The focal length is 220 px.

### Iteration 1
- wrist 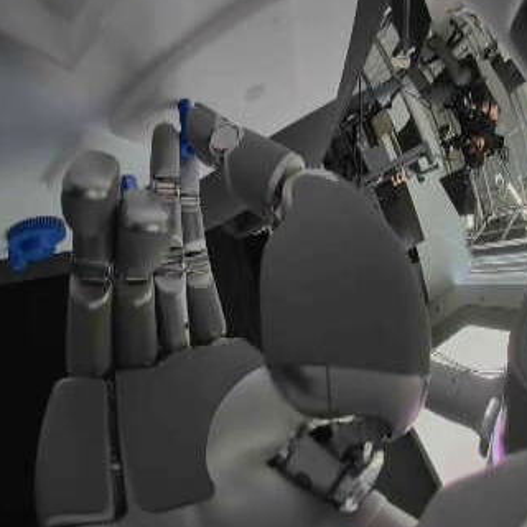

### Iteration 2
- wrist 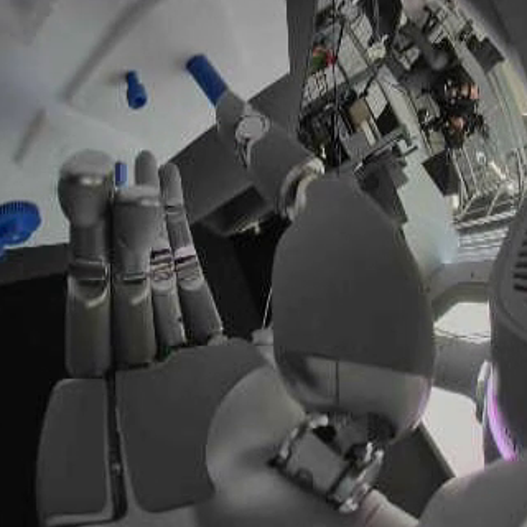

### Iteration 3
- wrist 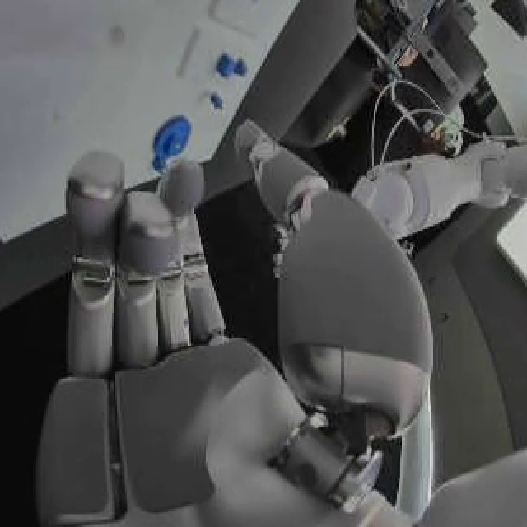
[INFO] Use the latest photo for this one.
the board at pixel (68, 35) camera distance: 76 mm.
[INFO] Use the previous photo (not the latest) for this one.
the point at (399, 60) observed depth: 1632 mm.
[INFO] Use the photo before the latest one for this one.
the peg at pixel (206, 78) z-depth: 121 mm.
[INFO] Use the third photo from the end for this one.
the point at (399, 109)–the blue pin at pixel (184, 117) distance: 2978 mm.
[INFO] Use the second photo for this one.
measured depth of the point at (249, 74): 181 mm.
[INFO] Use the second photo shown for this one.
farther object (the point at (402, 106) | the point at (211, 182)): The point at (402, 106).
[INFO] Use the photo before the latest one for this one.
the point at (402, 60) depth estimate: 1655 mm.
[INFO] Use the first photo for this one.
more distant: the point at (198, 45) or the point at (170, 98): The point at (170, 98).
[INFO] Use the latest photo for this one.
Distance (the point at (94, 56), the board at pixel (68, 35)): 30 mm.
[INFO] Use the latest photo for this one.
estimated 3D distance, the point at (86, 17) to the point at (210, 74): 176 mm.
